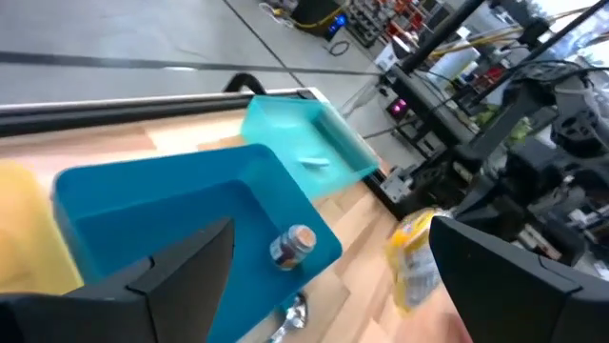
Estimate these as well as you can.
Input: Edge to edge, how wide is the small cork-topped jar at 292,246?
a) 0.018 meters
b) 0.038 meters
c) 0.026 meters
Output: b) 0.038 meters
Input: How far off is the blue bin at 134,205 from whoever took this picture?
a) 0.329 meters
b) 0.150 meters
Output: a) 0.329 meters
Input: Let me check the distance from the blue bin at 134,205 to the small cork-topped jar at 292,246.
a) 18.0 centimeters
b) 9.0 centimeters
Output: a) 18.0 centimeters
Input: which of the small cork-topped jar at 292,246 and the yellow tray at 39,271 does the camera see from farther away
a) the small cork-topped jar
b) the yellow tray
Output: a) the small cork-topped jar
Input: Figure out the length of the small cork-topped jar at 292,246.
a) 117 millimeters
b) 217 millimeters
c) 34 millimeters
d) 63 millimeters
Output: d) 63 millimeters
